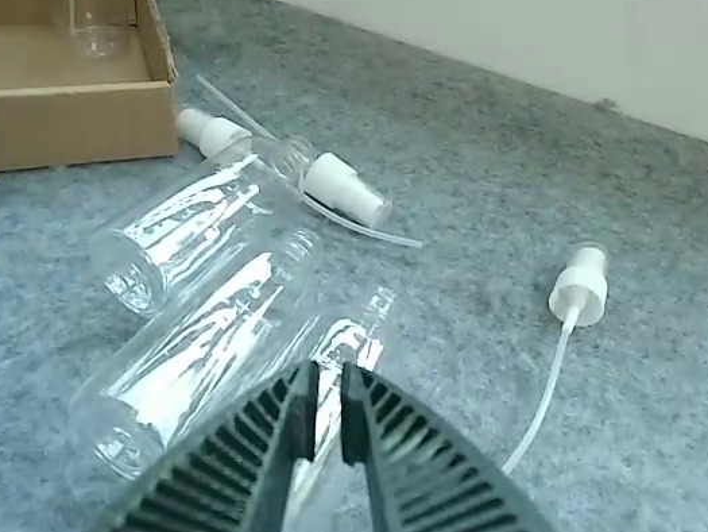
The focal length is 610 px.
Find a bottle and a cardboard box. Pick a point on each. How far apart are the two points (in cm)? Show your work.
Bottle: at (159, 409), depth: about 21.0 cm
Cardboard box: at (14, 97), depth: about 25.4 cm
Difference in the image plane: about 14.1 cm
Depth difference = 25.4 - 21.0 = 4.4 cm
Distance = sqrt(difference in the image plane^2 + depth difference^2) = sqrt(14.1^2 + 4.4^2) = 14.8 cm
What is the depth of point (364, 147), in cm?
34.2
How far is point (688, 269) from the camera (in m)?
0.311
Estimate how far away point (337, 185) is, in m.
0.289
